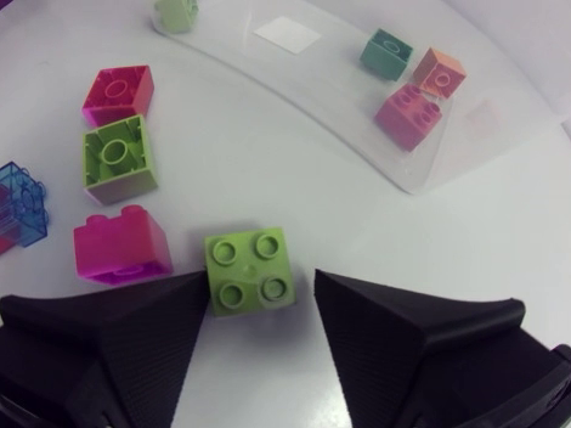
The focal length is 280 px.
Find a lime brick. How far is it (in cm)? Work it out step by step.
Location: (249, 270)
Edge pixels: (208, 277), (290, 265)
Span in the image = √((290 - 208)² + (277 - 265)²) = 83 px
Physical span ≈ 3.1 cm
Distance from the camera = focal length × physical span / span in the image = 280 × 3.1 / 83 = 10.5 cm
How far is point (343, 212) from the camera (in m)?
0.14
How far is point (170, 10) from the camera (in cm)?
14.8
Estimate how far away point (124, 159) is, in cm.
10.9
